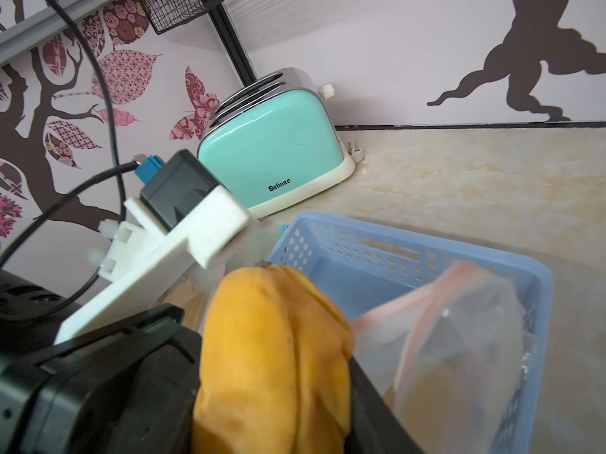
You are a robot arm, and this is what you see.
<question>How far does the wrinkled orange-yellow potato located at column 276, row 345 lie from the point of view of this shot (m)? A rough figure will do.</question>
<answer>0.07 m</answer>
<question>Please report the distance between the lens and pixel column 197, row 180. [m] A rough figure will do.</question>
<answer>0.11 m</answer>
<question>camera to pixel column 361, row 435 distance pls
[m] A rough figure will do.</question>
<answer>0.07 m</answer>
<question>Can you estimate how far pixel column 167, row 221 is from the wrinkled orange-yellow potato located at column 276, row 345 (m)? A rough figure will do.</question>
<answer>0.07 m</answer>
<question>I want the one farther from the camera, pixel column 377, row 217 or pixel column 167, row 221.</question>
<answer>pixel column 377, row 217</answer>
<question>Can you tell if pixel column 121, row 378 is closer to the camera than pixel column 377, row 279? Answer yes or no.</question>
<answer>yes</answer>
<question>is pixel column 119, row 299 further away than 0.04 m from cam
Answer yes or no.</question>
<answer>yes</answer>
